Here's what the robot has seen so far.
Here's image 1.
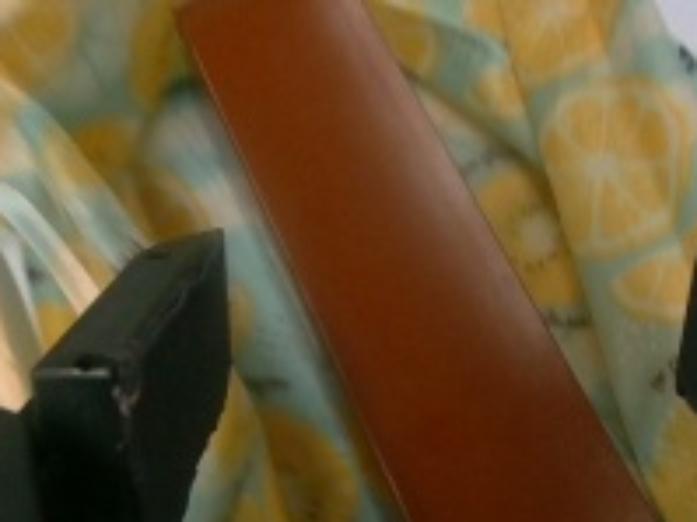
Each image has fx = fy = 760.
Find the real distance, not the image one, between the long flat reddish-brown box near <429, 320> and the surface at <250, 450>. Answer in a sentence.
The estimated distance from the surface at <250, 450> to the long flat reddish-brown box near <429, 320> is 5.2 cm.
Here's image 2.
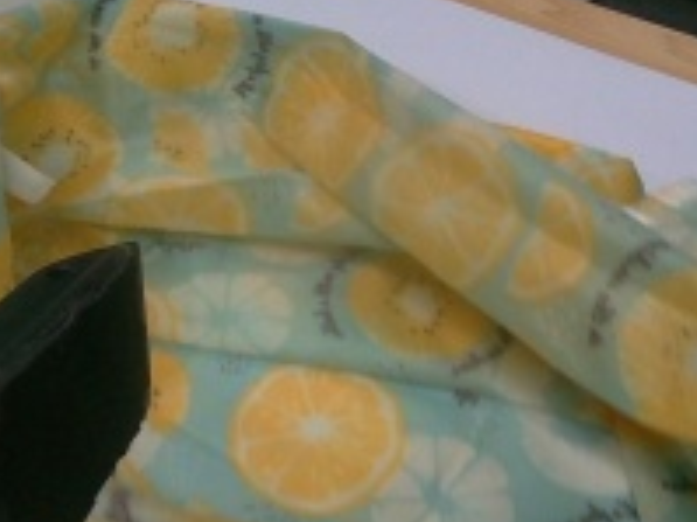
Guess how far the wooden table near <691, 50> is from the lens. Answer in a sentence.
The range from the camera to the wooden table near <691, 50> is 42.8 cm.
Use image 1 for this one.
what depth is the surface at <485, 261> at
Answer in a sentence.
The surface at <485, 261> appears at a camera distance of 17.8 cm.
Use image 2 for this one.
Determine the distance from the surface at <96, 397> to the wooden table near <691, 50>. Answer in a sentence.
The segment joining the surface at <96, 397> and the wooden table near <691, 50> has a length of 43.4 cm.
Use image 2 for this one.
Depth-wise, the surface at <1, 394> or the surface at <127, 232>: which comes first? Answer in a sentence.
Checking the surface at <1, 394> against the surface at <127, 232>, the one with less depth is the surface at <1, 394>.
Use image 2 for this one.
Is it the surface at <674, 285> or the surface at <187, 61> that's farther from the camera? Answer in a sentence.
Comparing how far the surface at <674, 285> and the surface at <187, 61> are from the camera, the farther is the surface at <187, 61>.
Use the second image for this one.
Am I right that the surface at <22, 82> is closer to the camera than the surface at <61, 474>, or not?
Nope.
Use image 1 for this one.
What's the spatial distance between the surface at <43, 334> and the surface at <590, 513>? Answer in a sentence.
The surface at <43, 334> and the surface at <590, 513> are 13.8 cm apart.
